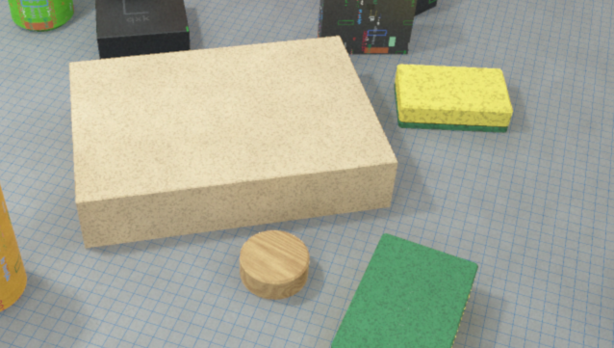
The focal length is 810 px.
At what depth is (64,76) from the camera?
728 mm

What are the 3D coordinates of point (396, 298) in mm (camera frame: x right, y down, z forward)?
(57, 80, 529)

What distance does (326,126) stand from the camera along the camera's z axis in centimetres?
62.2

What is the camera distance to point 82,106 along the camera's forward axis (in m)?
0.624

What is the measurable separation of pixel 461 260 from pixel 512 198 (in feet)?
0.376

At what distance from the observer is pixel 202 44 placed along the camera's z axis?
77.4cm

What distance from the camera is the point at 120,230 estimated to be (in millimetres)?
580

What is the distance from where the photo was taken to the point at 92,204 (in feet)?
1.823

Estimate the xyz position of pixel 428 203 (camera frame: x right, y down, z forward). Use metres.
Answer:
(0.094, 0.023, 0.637)

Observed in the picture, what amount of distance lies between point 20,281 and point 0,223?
6.0cm

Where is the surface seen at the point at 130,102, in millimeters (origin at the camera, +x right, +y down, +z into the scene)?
(-138, -56, 630)

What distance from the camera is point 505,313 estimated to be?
565 mm

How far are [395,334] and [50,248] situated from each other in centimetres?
25.6

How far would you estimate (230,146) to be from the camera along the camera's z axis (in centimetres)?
60.0

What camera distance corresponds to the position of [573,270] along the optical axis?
1.957ft
